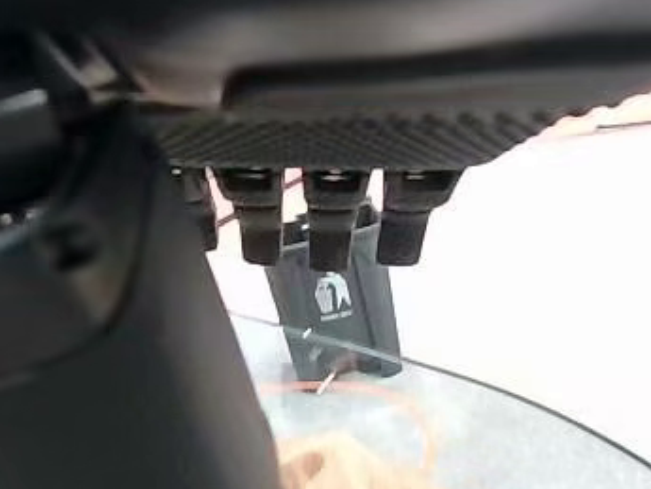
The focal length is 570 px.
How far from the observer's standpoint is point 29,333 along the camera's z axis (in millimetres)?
58

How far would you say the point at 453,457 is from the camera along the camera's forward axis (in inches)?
12.37

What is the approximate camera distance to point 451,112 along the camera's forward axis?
6.9 cm

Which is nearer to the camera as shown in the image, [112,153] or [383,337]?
[112,153]

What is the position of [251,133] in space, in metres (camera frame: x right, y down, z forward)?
(-0.010, -0.014, 0.074)

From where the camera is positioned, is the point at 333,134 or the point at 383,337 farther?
the point at 383,337

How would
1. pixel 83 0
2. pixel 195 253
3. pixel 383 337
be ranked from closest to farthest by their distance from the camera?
1. pixel 83 0
2. pixel 195 253
3. pixel 383 337

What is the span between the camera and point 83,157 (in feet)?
0.196

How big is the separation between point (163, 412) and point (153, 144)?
0.110 feet

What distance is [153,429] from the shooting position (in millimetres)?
69

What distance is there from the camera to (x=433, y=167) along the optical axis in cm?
9.1

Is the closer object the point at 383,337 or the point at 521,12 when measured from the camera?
the point at 521,12

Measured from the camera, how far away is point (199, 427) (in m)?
0.075

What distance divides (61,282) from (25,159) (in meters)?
0.013

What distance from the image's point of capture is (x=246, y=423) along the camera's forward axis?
3.30 inches

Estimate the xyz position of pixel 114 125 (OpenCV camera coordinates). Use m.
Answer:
(-0.023, -0.013, 0.062)

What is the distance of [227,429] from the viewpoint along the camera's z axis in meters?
0.080

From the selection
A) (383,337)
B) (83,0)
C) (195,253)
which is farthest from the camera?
(383,337)

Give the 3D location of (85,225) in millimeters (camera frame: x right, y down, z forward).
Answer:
(-26, -2, 59)

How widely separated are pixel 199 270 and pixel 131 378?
0.017 meters
